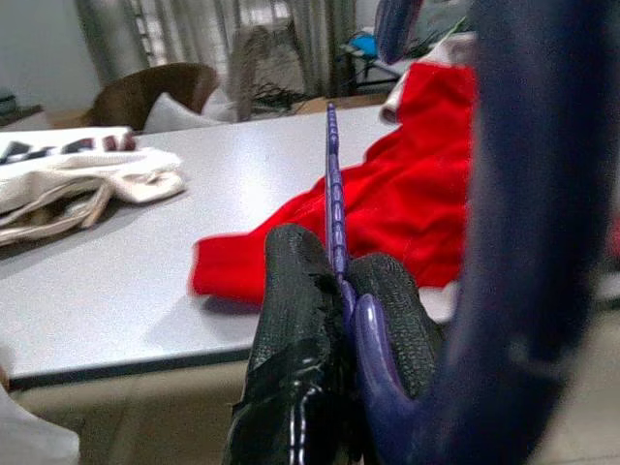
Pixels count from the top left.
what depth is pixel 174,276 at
36.6cm.
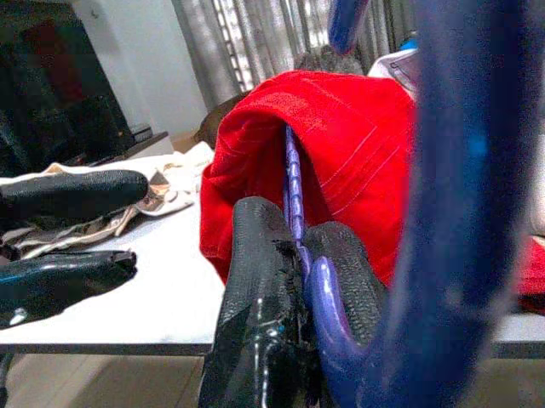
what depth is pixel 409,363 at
5.6cm.
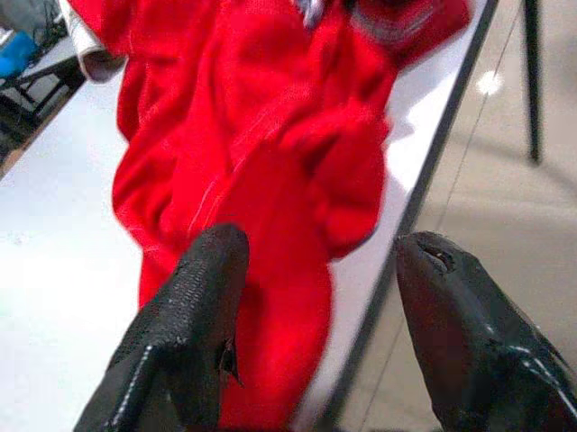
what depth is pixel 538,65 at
72.1cm.
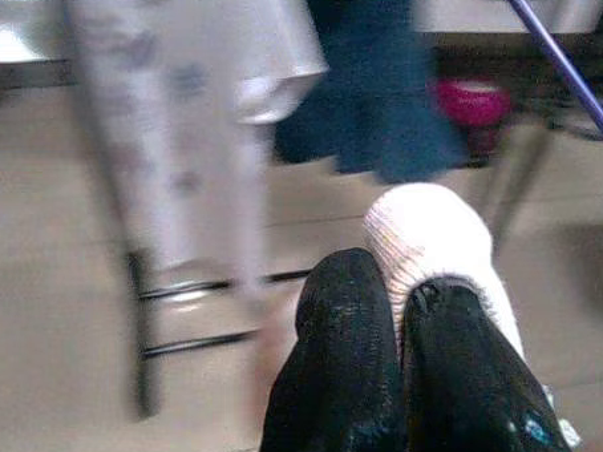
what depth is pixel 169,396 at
93.4cm.
